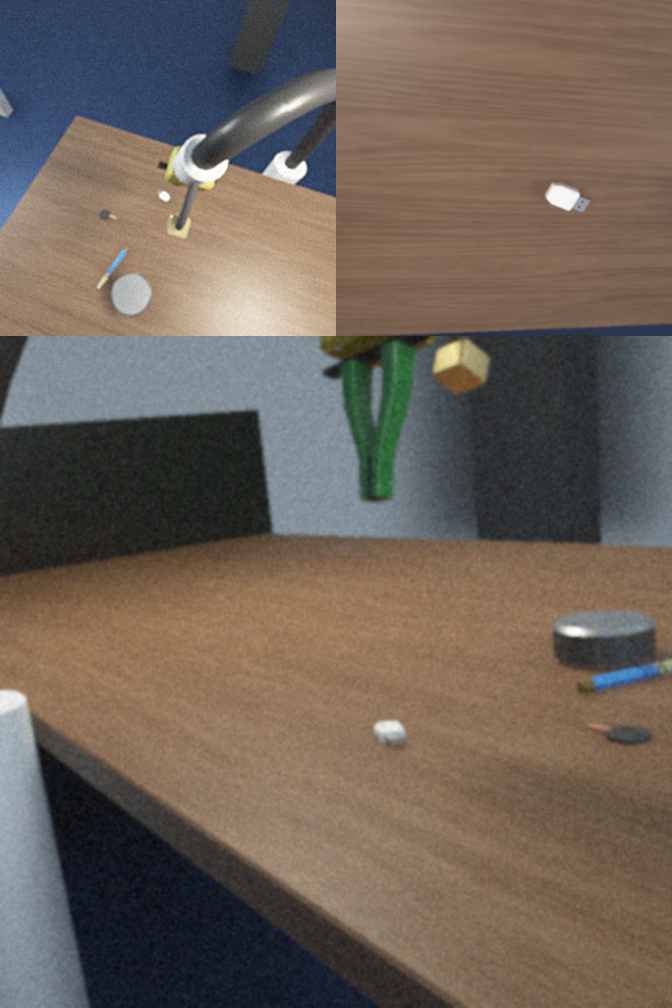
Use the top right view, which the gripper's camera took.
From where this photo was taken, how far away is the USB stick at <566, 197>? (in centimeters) Looks like 26.9 cm.
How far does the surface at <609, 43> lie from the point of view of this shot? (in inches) Roughly 8.9 in from the viewpoint.
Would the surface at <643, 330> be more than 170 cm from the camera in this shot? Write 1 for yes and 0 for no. 0
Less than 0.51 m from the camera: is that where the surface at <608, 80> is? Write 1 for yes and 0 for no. 1
